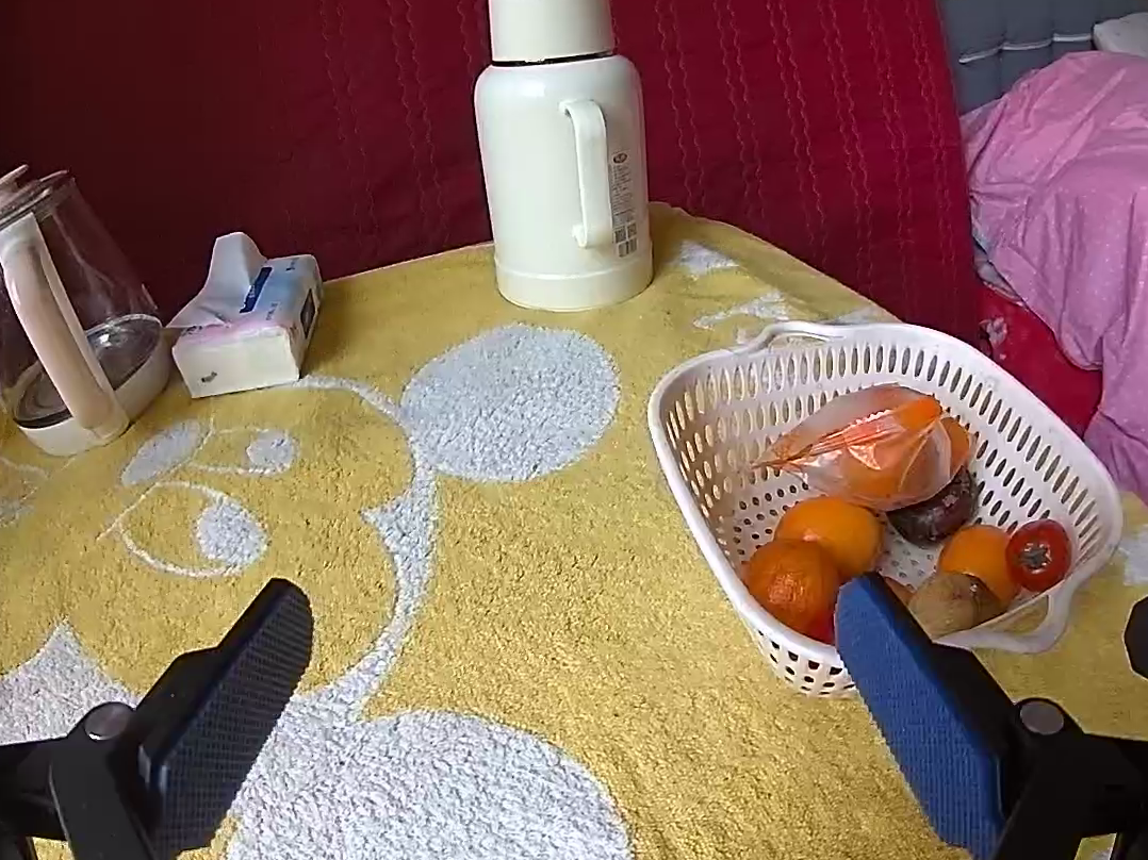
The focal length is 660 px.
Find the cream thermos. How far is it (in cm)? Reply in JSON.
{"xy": [558, 141], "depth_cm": 41.4}
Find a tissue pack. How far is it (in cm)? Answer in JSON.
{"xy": [249, 327], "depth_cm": 41.3}
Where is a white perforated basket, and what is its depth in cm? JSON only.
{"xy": [1037, 439], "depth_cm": 22.9}
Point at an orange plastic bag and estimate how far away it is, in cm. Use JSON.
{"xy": [872, 444], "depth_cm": 22.5}
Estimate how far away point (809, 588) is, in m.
0.206
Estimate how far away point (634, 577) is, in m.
0.274
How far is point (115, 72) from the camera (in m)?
0.742
